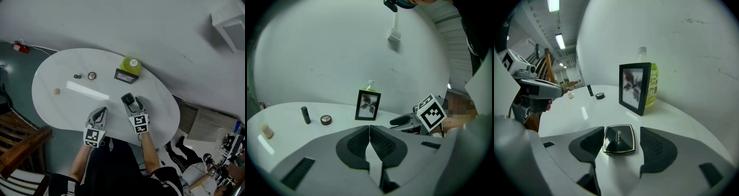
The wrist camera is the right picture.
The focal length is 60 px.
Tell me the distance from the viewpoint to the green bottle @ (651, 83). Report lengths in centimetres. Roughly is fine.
Depth: 17 cm.

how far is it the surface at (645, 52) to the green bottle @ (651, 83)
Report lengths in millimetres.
Close to 104 mm.

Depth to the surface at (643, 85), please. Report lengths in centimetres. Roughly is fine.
Roughly 15 cm.

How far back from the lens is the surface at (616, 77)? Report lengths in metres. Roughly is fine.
The depth is 0.49 m.

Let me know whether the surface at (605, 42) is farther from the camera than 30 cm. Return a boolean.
True

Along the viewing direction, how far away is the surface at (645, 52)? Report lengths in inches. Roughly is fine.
Looks like 6 in.

